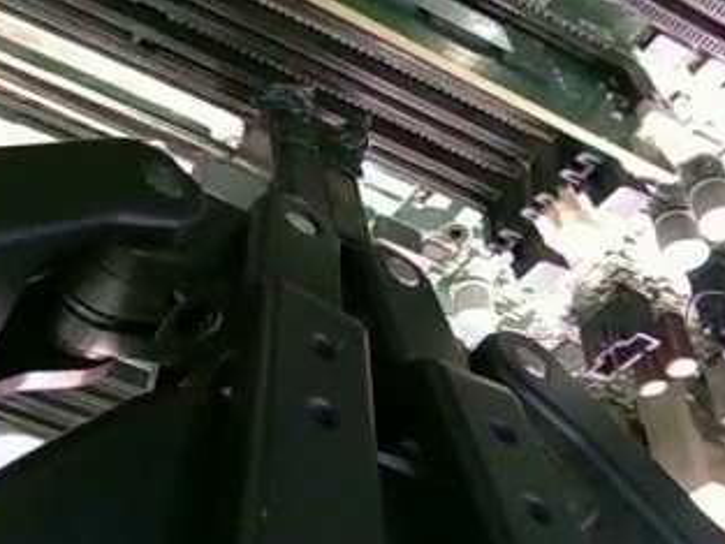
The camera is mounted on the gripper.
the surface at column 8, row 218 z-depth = 8.8 cm
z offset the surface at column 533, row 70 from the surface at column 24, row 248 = 4.3 cm
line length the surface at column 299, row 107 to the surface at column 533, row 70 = 3.8 cm
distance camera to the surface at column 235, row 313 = 9.9 cm
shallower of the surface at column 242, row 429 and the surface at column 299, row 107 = the surface at column 242, row 429
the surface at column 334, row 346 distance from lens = 9.3 cm
